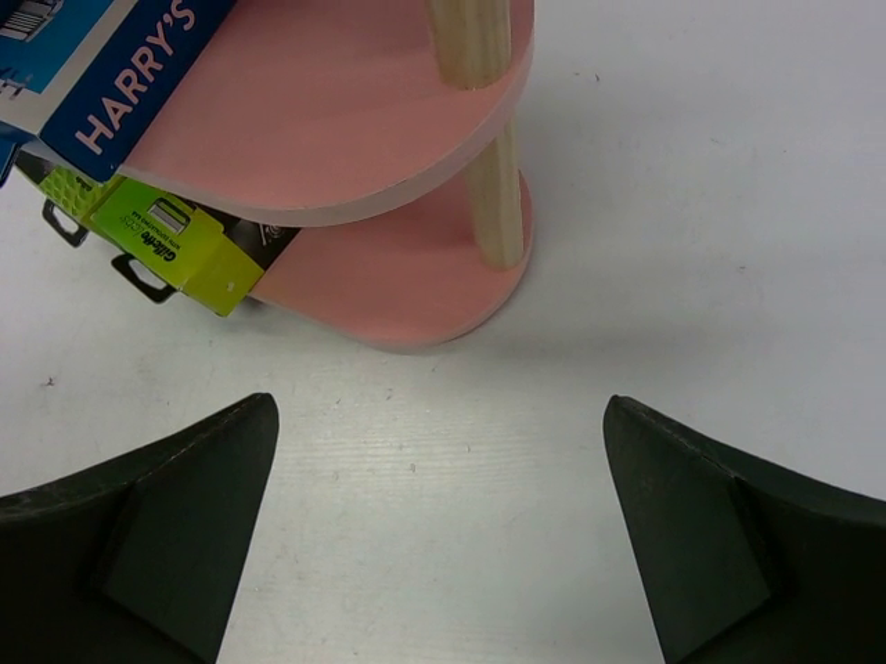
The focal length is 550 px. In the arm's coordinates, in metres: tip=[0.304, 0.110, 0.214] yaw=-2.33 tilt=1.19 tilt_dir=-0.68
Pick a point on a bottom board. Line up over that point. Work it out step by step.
Bottom board: at (398, 280)
Where the gripper would land: (497, 462)
Gap right in the image ≈ -0.062 m
Gap up in the image ≈ 0.119 m
Image right, in the arm's axes = (cos(yaw), sin(yaw)) = (cos(-2.33), sin(-2.33)) = (-0.688, -0.725)
Image up, in the arm's axes = (-sin(yaw), cos(yaw)) = (0.725, -0.688)
Move = gap right × image right + gap up × image up = -0.062 × (-0.688, -0.725) + 0.119 × (0.725, -0.688) = (0.129, -0.037) m
Goal = tip + move = (0.304, 0.110) + (0.129, -0.037) = (0.433, 0.073) m
Distance to move = √(0.129² + (-0.037)²) = 0.134 m
Lined up before moving (within 0.02 m)? 0.134 ≥ 0.02, so no
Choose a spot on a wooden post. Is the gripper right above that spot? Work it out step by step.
Wooden post: at (472, 28)
Where the gripper would land: (497, 462)
Gap right in the image ≈ 0.013 m (measured in the arm's xy plane; from this camera angle, the point appears left of the landing spot)
Gap up in the image ≈ 0.127 m
Image right, in the arm's axes = (cos(yaw), sin(yaw)) = (cos(-2.33), sin(-2.33)) = (-0.688, -0.725)
Image up, in the arm's axes = (-sin(yaw), cos(yaw)) = (0.725, -0.688)
Move = gap right × image right + gap up × image up = 0.013 × (-0.688, -0.725) + 0.127 × (0.725, -0.688) = (0.083, -0.097) m
Goal = tip + move = (0.304, 0.110) + (0.083, -0.097) = (0.387, 0.013) m
Distance to move = √(0.083² + (-0.097)²) = 0.128 m
Lined up (within 0.02 m)? 0.128 ≥ 0.02, so no
